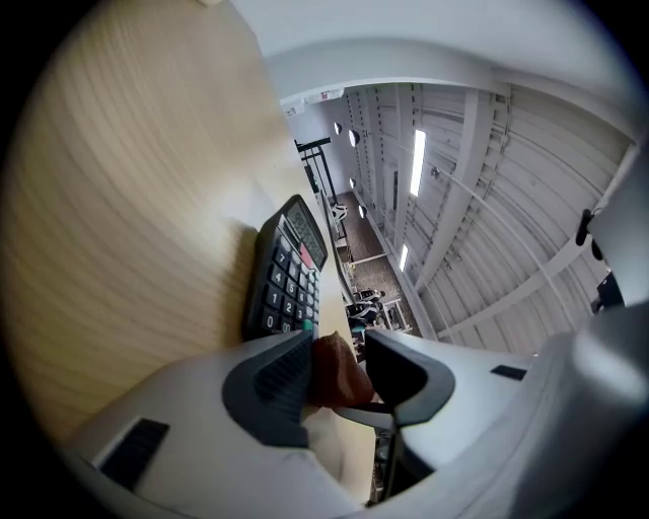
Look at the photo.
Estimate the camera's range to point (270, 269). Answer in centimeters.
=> About 10.4 cm.
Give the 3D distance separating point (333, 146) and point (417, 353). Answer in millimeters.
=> Close to 5881 mm.
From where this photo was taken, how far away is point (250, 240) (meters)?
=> The depth is 0.123 m.
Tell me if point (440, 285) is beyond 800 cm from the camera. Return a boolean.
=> false
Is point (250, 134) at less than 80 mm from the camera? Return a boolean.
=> false
